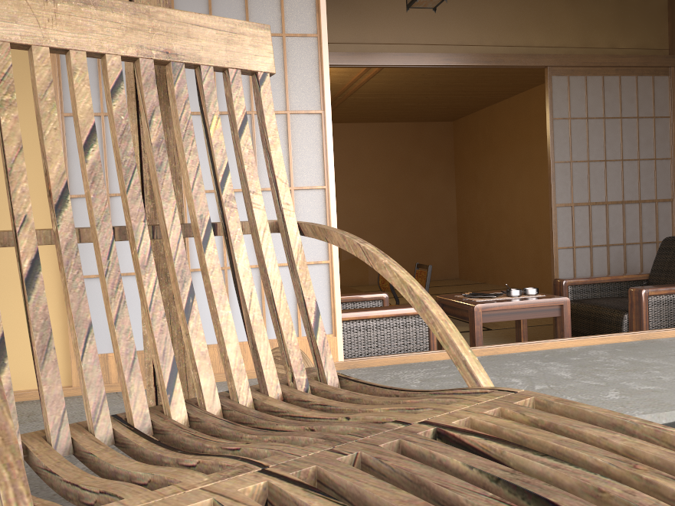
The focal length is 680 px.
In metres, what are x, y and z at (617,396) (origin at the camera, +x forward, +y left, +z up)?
(2.03, -0.84, -0.43)

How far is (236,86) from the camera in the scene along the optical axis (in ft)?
4.24

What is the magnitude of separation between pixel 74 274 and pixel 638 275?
4045 millimetres

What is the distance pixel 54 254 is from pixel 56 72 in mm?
634

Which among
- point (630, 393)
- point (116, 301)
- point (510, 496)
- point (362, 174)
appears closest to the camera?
point (510, 496)

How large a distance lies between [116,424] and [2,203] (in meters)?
1.66

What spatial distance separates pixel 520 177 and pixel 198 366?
26.8 feet

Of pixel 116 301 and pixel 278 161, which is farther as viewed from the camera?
pixel 278 161

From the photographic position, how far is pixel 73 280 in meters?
1.02

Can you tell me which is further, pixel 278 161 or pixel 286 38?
pixel 286 38

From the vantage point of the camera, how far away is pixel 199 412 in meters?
1.05

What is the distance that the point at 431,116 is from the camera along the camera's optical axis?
33.4 feet

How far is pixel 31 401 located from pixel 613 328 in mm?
2893

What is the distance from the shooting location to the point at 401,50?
14.6 ft

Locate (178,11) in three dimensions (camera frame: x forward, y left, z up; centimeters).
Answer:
(123, 29, 44)

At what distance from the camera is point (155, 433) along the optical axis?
1006 millimetres

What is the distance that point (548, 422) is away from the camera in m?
0.80

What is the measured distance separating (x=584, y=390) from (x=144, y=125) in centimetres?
159

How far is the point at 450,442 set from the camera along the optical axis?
30.4 inches

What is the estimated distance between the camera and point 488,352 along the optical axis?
276cm

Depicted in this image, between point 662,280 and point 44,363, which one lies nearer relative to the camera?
point 44,363

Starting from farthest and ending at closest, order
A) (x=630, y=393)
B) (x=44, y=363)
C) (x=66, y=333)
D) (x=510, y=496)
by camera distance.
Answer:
(x=66, y=333), (x=630, y=393), (x=44, y=363), (x=510, y=496)

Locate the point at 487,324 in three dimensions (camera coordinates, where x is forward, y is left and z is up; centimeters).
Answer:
(601, -133, -63)
